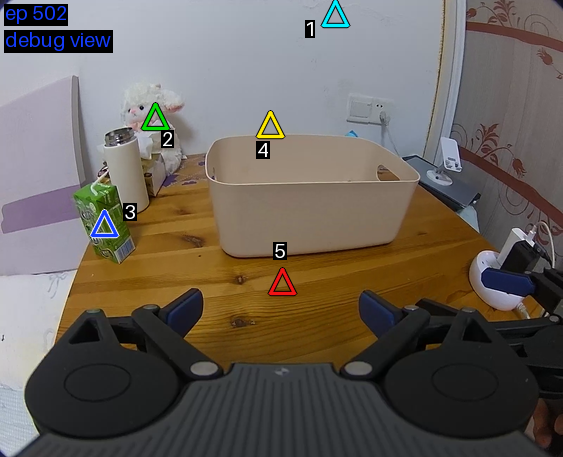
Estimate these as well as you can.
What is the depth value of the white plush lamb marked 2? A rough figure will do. Roughly 0.52 m from the viewpoint.
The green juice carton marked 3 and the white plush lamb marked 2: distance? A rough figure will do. Approximately 0.35 m.
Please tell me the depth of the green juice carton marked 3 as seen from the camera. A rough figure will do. Close to 0.29 m.
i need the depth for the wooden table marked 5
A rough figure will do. The camera is 0.33 m from the wooden table marked 5.
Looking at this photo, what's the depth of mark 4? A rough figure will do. I'd estimate 0.73 m.
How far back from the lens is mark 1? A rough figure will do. Approximately 0.56 m.
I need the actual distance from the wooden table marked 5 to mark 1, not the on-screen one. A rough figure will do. The distance is about 0.75 m.
